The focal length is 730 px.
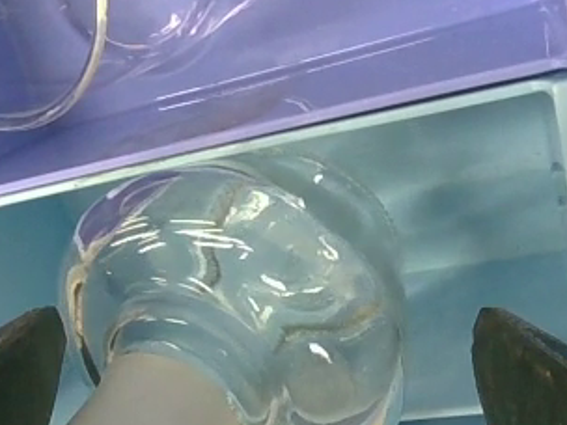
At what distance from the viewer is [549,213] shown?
0.21m

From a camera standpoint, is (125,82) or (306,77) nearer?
(306,77)

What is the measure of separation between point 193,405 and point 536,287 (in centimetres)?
12.0

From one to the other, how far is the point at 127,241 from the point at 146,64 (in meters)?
0.09

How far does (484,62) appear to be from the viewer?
0.14 meters

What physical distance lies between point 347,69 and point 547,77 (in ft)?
0.22

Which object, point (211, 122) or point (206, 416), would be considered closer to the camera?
point (206, 416)

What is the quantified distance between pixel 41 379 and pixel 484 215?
0.14m

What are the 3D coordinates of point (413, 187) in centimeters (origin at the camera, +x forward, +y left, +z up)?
(22.0, -3.9, 0.7)

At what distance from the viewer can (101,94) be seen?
0.763ft

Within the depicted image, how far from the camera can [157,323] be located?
5.43 inches

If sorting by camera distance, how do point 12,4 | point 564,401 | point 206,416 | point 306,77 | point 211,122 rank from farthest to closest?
point 12,4, point 306,77, point 211,122, point 206,416, point 564,401

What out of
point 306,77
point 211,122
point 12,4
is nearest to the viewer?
point 211,122

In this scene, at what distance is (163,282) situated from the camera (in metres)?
0.14

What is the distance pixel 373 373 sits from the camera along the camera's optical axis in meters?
0.15

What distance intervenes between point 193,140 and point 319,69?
0.06 meters

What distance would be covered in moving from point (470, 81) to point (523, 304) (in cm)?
9.0

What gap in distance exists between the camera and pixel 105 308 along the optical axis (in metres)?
0.14

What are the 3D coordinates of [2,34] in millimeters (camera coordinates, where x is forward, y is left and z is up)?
(226, 87, 55)

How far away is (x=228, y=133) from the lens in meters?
0.15

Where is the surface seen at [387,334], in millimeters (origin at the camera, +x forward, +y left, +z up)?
(151, -21, -25)

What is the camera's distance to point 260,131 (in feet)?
0.49
